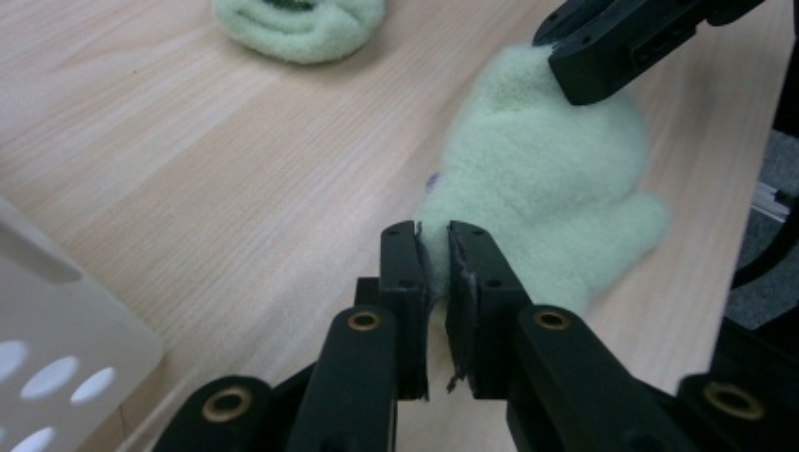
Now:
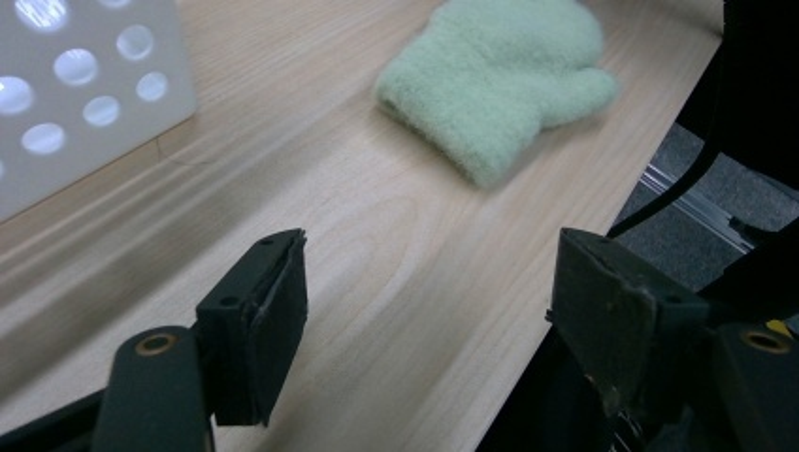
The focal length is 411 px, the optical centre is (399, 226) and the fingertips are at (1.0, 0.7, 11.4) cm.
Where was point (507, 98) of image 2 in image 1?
[548, 273]
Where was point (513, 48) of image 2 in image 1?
[554, 198]
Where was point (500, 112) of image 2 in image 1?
[539, 297]
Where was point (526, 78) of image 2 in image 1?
[567, 231]
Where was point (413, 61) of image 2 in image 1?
[433, 233]
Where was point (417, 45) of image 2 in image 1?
[433, 206]
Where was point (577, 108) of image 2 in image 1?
[627, 261]
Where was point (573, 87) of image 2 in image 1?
[620, 230]
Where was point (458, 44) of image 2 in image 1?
[487, 199]
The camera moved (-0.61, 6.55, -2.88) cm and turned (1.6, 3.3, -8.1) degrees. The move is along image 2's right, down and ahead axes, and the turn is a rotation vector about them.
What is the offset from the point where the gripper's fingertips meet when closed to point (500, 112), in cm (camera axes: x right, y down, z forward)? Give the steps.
In image 1: (539, 297)
Lens distortion: small
Without the rotation = (539, 297) rotated by (-1.6, -3.3, 8.1) degrees = (502, 325)
Shift in y = 325 - 112 = 213 px
Pixels from centre = 325 - 226 = 99 px
Depth = (focal length * move down - pixels from centre * move ahead) / shift = (411 * 6.55 - 99 * (-2.88)) / 213 = (2692.05 - (-285.12)) / 213 = 2977.17 / 213 = 14.0 cm
Right of the camera = (x - centre x) * depth / focal length = (500 - 399) * 14.0 / 411 = 3.4 cm
Down from the camera = (y - centre y) * depth / focal length = (112 - 226) * 14.0 / 411 = -3.9 cm
Offset = (right, down, depth) - fingertips = (3.4, -3.9, 14.0) - (1.0, 0.7, 11.4) = (2.4, -4.6, 2.6) cm
Is that point where the fingertips would close? no
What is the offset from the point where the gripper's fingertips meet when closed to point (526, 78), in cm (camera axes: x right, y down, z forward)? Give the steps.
In image 1: (567, 231)
Lens distortion: small
Without the rotation = (567, 231) rotated by (-1.6, -3.3, 8.1) degrees = (537, 264)
Shift in y = 264 - 78 = 186 px
Pixels from centre = 264 - 226 = 38 px
Depth = (focal length * move down - pixels from centre * move ahead) / shift = (411 * 6.55 - 38 * (-2.88)) / 186 = (2692.05 - (-109.44)) / 186 = 2801.49 / 186 = 15.1 cm
Right of the camera = (x - centre x) * depth / focal length = (526 - 399) * 15.1 / 411 = 4.7 cm
Down from the camera = (y - centre y) * depth / focal length = (78 - 226) * 15.1 / 411 = -5.4 cm
Offset = (right, down, depth) - fingertips = (4.7, -5.4, 15.1) - (1.0, 0.7, 11.4) = (3.7, -6.1, 3.7) cm
Is that point where the fingertips would close? no
